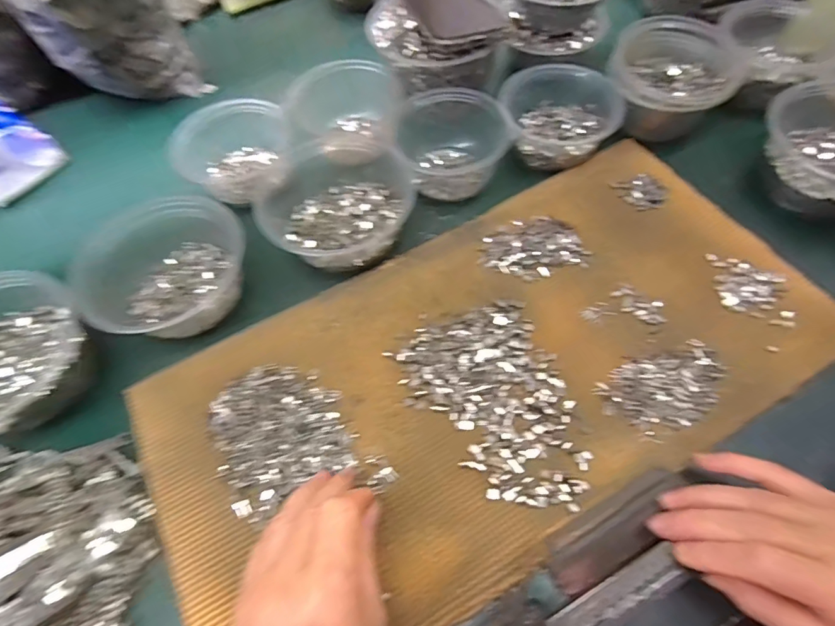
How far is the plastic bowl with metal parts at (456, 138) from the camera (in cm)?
47.1
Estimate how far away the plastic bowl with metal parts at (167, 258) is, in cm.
39.6
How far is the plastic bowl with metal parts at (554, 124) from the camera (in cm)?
46.5
